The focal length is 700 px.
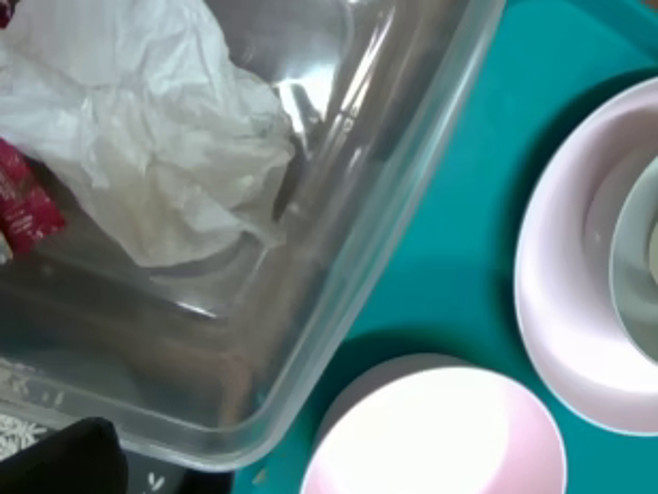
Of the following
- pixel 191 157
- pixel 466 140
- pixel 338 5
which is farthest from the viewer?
pixel 466 140

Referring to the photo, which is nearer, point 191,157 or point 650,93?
point 191,157

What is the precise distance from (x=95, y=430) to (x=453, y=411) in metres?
0.252

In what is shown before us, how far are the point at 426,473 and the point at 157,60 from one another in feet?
0.724

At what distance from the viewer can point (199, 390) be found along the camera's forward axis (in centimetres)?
27.6

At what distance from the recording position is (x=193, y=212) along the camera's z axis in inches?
10.55

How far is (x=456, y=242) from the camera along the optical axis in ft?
1.065

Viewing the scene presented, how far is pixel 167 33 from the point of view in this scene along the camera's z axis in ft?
0.855

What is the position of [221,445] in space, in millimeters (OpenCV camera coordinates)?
(-31, 60, 223)

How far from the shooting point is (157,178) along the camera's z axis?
0.264 meters

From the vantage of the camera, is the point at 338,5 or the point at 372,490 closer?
the point at 338,5

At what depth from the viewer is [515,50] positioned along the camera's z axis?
1.009ft

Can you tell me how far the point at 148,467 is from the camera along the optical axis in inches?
12.80

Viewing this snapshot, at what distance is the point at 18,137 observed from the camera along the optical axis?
246 mm

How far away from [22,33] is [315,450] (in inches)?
7.20

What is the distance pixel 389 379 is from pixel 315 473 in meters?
0.050

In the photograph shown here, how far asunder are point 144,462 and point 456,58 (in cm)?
22.3

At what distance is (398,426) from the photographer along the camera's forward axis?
330 millimetres

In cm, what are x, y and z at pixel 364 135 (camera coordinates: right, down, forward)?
(1.6, -4.8, 30.2)

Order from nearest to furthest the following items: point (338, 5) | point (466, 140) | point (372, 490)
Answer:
point (338, 5) < point (466, 140) < point (372, 490)

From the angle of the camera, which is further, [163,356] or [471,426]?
[471,426]

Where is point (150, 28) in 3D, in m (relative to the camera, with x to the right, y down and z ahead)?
(-0.062, -0.078, 0.259)

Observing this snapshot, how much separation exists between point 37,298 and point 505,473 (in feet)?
0.714
